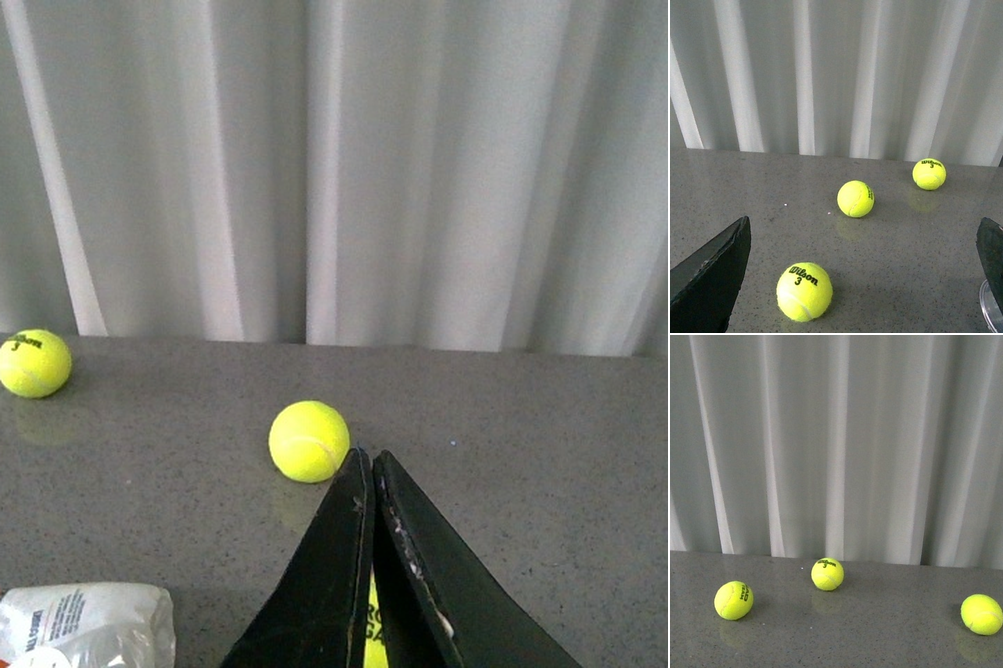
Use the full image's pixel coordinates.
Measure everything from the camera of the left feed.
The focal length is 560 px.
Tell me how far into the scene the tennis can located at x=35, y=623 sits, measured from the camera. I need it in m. 0.286m
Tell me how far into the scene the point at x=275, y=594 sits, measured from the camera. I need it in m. 0.066m
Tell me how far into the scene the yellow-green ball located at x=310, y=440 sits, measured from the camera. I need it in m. 0.436m
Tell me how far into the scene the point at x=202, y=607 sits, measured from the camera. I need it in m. 0.365m
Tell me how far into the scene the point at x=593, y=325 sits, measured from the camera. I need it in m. 0.663m
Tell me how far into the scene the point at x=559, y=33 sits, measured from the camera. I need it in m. 0.486m
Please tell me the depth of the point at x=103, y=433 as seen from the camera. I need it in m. 0.513m
